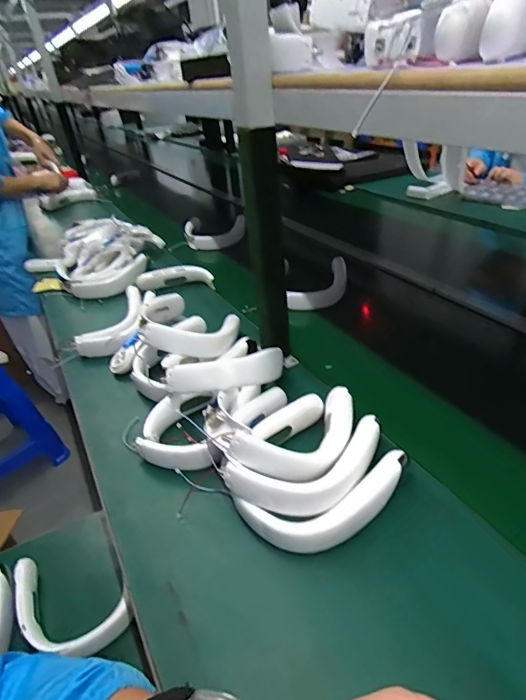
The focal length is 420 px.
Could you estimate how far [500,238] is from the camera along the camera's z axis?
1792 millimetres

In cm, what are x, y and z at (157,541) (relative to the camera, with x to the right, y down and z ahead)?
(-13.0, 23.8, 52.2)

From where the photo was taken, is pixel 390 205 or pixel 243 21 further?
pixel 390 205

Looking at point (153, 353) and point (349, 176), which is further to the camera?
point (349, 176)

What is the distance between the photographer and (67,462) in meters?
1.66

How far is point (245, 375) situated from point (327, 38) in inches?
18.03

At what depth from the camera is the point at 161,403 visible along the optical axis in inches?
26.07

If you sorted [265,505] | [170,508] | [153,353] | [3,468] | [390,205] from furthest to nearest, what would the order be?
[390,205] → [3,468] → [153,353] → [170,508] → [265,505]

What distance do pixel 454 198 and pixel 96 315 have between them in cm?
130.1

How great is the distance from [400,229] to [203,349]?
1.25 metres

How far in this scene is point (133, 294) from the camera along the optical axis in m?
0.97

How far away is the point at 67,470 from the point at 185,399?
1.18m

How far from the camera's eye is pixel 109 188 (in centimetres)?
199.4

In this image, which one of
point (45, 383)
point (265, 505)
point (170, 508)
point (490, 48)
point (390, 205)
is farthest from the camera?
point (45, 383)

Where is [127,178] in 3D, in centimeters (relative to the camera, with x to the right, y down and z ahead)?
(-70.2, -89.0, 218.1)

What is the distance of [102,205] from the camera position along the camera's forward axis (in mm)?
2002

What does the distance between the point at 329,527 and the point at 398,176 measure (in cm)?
163.2

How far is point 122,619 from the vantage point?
0.66 m

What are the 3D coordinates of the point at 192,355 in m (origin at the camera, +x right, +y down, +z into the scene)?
(-0.122, 0.009, 0.728)

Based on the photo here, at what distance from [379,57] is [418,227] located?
1.32 meters

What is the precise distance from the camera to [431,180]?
5.487ft

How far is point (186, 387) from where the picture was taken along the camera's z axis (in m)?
0.61

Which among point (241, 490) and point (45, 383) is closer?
point (241, 490)
